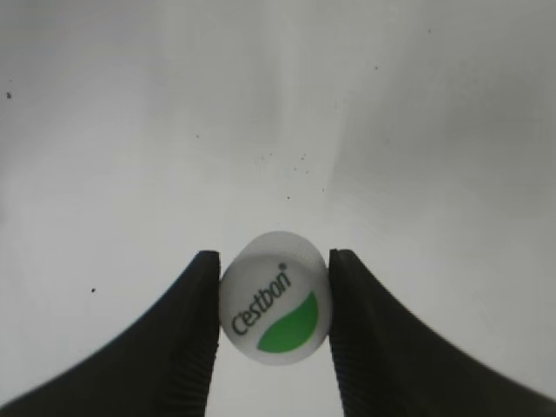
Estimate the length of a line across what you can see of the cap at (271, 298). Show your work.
True span ≈ 2.8 cm
Opposite edges: (219, 298), (330, 298)
Span in pixels = 330 − 219 = 111 px
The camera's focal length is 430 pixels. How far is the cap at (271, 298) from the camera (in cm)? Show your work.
Depth = focal length × true span / span in pixels = 430 × 2.8 / 111 = 10.8 cm
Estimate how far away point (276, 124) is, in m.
0.15
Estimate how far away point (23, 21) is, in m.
0.15
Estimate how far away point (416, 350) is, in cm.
7.2
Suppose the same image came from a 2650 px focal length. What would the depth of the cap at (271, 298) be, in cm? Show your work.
Depth = focal length × true span / span in pixels = 2650 × 2.8 / 111 = 66.8 cm
